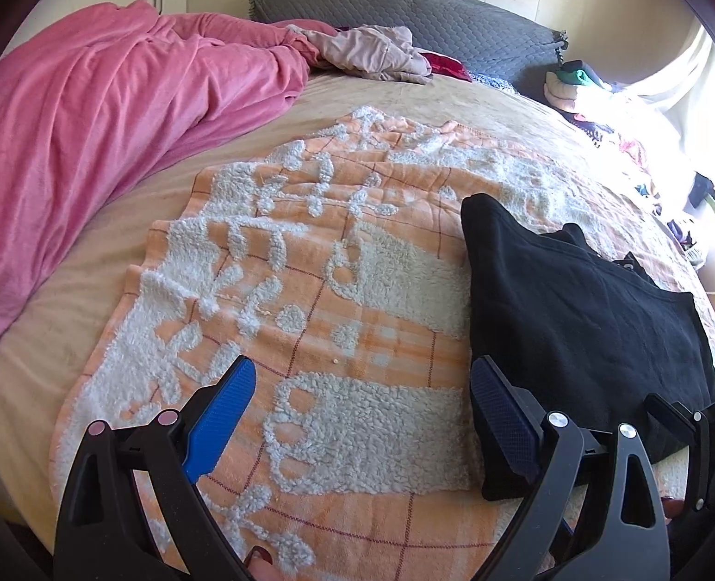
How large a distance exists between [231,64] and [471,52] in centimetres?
172.5

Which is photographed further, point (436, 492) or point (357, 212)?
point (357, 212)

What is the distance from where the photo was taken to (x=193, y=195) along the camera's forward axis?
23.5 centimetres

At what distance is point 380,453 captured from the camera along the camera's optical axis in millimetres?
131

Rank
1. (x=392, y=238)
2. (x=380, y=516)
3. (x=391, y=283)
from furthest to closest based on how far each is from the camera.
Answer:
(x=392, y=238)
(x=391, y=283)
(x=380, y=516)

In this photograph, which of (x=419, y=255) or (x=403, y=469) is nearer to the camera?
(x=403, y=469)

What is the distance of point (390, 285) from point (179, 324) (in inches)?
5.91

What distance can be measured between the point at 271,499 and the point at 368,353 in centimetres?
10.1

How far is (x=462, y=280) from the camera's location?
20.9 cm

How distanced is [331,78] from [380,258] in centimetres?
85.7

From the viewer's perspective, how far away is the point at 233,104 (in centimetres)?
36.2

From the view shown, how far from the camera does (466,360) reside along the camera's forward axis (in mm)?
169

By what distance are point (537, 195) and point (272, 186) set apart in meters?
0.324

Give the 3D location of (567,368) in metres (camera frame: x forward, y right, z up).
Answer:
(0.133, 0.126, -0.048)

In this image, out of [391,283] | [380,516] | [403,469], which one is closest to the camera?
[380,516]

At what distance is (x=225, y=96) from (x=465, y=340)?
461mm

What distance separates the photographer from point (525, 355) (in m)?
0.142

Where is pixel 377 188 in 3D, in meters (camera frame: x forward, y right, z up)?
(0.271, 0.020, 0.101)

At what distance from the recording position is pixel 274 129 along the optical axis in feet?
1.339

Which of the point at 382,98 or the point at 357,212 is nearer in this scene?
the point at 357,212

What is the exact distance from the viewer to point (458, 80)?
1058 millimetres

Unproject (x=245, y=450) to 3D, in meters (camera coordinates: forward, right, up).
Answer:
(0.125, -0.059, -0.084)

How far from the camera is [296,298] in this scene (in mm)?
188
